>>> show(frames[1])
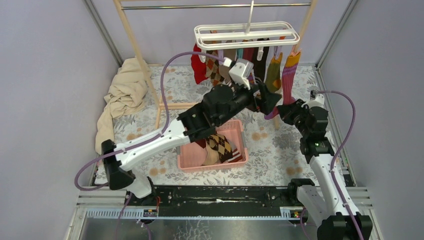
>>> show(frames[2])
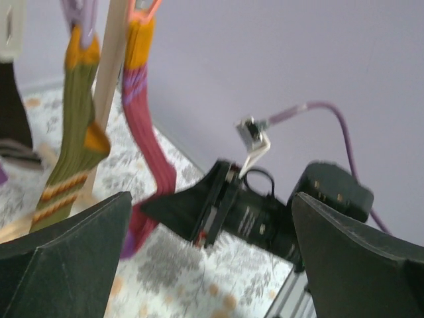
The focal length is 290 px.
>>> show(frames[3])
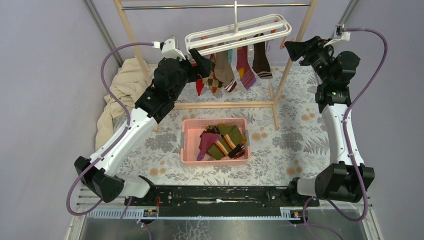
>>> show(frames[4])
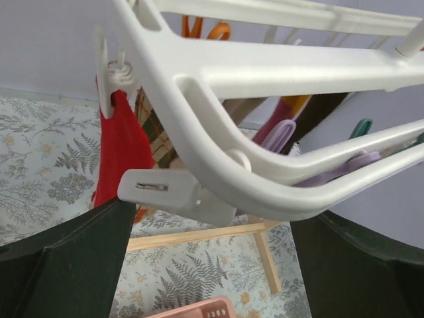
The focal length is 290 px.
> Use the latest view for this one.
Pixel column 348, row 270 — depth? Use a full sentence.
From the lens, pixel column 348, row 270 is about 8.2 centimetres away.
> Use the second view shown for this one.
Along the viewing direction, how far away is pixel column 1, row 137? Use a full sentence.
The z-distance from the camera to pixel column 1, row 137 is 39.6 centimetres.
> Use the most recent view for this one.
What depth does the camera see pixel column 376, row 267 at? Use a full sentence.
The range from the camera to pixel column 376, row 267 is 6.8 centimetres.
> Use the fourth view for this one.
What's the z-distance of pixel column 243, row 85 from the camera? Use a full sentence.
From where the picture was taken, pixel column 243, row 85 is about 10.8 centimetres away.
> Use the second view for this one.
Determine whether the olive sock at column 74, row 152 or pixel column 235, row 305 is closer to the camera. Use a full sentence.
Of the olive sock at column 74, row 152 and pixel column 235, row 305, nearest the camera position is the olive sock at column 74, row 152.
